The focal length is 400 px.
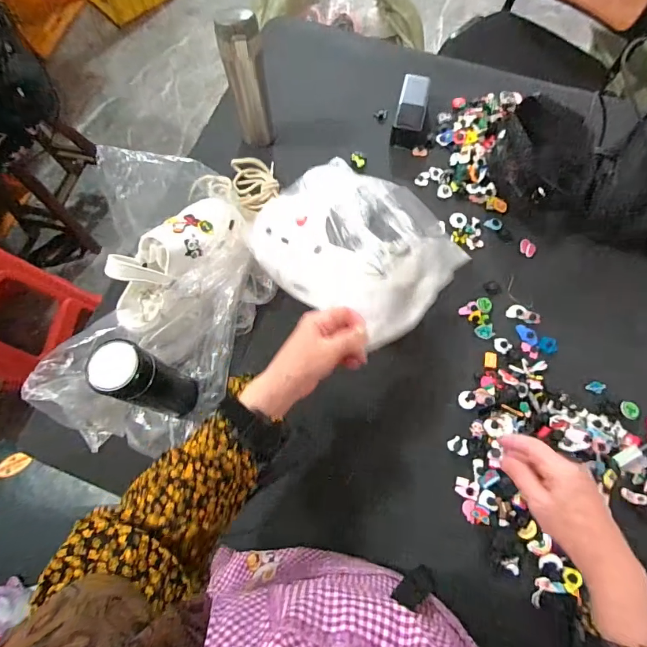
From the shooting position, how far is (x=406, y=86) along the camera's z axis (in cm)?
77.1

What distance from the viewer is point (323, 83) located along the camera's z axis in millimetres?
977

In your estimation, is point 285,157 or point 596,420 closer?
point 596,420

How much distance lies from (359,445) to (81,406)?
0.413m

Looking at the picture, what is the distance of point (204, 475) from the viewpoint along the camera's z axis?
377 millimetres

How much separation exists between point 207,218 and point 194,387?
26.4 centimetres

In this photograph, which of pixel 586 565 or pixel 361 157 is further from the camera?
pixel 361 157

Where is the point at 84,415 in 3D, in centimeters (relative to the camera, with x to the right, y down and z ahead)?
(-35.4, 13.6, 59.7)

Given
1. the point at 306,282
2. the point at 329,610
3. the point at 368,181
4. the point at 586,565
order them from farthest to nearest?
the point at 368,181
the point at 306,282
the point at 586,565
the point at 329,610

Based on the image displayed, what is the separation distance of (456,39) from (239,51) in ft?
4.208

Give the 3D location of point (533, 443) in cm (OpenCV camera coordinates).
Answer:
(21.0, 12.1, 40.5)

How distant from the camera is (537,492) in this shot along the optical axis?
388mm

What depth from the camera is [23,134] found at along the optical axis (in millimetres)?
1144

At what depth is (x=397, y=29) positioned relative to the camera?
1.226 metres

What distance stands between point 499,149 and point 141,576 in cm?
79.8

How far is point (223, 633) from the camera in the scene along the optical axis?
0.273m

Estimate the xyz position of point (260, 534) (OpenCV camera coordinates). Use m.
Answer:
(-0.086, 0.288, 0.551)

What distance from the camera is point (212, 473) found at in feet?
1.241

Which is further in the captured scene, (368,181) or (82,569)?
(368,181)

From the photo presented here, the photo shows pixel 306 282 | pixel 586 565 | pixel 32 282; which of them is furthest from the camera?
pixel 32 282

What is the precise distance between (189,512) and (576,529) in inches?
13.66

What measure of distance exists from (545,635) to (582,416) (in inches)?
11.36

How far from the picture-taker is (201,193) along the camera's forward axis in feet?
2.450
